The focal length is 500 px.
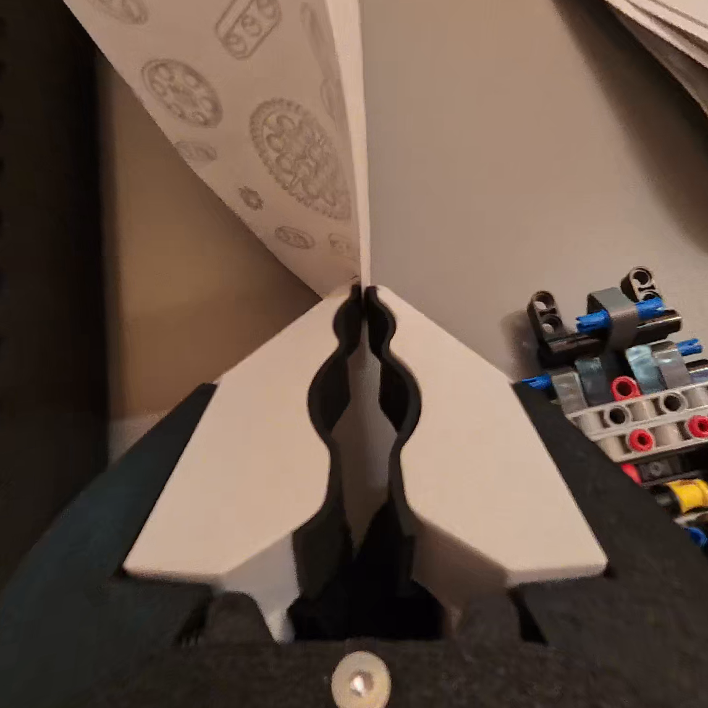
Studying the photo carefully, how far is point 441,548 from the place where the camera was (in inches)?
2.67

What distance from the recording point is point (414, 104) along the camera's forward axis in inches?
7.66

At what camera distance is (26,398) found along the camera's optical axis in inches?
6.03

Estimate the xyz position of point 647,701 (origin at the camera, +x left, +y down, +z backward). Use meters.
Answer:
(-0.029, 0.034, -0.048)

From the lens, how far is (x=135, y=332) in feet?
0.582

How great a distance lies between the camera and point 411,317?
0.116 meters

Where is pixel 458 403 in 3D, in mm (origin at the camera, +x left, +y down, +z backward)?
(-20, 9, -91)

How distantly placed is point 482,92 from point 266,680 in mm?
208

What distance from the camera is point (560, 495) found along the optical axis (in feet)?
0.240

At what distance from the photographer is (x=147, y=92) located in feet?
0.362

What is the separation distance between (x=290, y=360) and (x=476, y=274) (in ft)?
0.315

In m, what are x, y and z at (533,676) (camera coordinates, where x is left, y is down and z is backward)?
(-0.018, 0.032, -0.050)

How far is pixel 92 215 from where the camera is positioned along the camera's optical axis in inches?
7.19

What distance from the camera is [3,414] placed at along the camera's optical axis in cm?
15.2
